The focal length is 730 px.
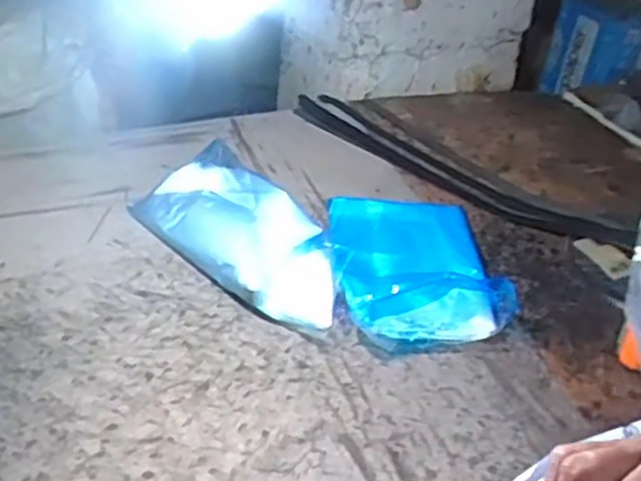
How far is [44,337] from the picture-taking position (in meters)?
0.964

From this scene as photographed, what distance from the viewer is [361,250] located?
1114 millimetres

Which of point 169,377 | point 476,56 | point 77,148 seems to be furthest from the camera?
point 476,56

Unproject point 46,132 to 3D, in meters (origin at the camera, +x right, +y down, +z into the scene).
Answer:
(-0.567, -0.222, 1.508)

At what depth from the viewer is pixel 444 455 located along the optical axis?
84.3 centimetres

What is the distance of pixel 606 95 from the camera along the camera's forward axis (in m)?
1.666

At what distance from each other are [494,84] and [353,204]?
2.497 feet

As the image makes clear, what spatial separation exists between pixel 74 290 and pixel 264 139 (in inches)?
19.87

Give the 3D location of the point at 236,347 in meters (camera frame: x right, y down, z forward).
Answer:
(-0.111, 0.141, 0.968)

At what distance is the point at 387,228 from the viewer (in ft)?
3.868

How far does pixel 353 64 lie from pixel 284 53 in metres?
0.191

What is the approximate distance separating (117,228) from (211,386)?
0.376 metres

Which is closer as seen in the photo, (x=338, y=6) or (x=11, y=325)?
(x=11, y=325)

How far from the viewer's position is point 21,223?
1.171m

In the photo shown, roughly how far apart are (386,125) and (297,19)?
0.282 m

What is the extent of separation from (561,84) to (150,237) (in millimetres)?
1166

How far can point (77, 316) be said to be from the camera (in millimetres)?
998

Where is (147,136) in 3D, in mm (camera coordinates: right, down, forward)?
(-338, -203, 1423)

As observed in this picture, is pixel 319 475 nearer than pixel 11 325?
Yes

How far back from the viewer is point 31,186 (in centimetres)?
125.4

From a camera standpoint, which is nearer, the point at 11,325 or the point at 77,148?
the point at 11,325

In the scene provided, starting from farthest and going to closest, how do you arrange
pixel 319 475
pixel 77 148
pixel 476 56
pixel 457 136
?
1. pixel 476 56
2. pixel 457 136
3. pixel 77 148
4. pixel 319 475

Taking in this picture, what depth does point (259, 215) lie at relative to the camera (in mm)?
1103
